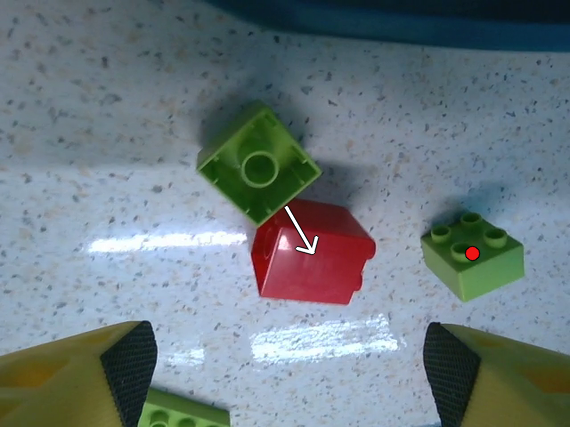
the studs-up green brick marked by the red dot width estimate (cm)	3.7
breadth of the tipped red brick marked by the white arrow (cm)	4.6
